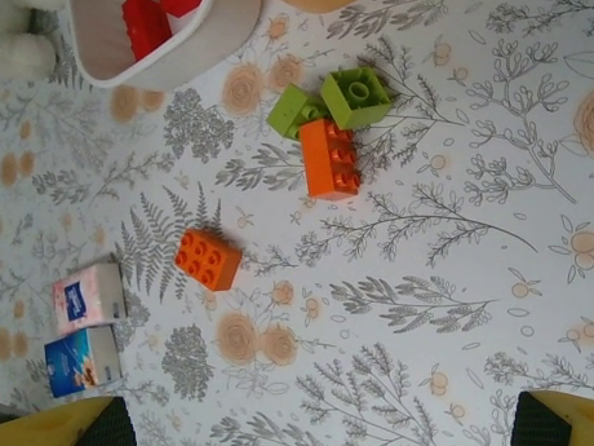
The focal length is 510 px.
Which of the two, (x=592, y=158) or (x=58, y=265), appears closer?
(x=592, y=158)

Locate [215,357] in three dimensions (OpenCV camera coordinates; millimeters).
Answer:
(-65, 107, 406)

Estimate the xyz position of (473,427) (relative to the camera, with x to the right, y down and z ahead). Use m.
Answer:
(0.103, 0.120, 0.290)

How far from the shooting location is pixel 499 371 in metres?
0.282

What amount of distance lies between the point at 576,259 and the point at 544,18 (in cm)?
13.5

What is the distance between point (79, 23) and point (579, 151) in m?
0.399

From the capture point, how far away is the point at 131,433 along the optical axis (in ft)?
0.316

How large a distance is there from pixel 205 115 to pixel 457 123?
8.37 inches

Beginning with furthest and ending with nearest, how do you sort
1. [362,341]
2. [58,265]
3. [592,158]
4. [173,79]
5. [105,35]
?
[58,265]
[105,35]
[173,79]
[362,341]
[592,158]

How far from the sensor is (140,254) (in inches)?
18.21

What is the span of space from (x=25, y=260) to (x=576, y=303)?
21.62 inches

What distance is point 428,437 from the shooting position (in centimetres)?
30.5

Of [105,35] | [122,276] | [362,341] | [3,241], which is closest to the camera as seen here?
[362,341]

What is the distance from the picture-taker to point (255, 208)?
1.274 ft

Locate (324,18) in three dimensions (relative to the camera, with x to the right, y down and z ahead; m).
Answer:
(0.020, -0.146, 0.360)

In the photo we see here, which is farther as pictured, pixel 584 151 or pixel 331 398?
pixel 331 398

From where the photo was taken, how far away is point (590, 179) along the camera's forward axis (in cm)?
26.0

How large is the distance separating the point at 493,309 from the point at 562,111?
11.6 cm

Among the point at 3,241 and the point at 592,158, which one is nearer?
the point at 592,158

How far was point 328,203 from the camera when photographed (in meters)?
0.351

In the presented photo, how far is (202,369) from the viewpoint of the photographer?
41.3cm

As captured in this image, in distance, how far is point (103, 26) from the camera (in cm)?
44.9

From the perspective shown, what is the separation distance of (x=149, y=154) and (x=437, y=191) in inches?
10.68
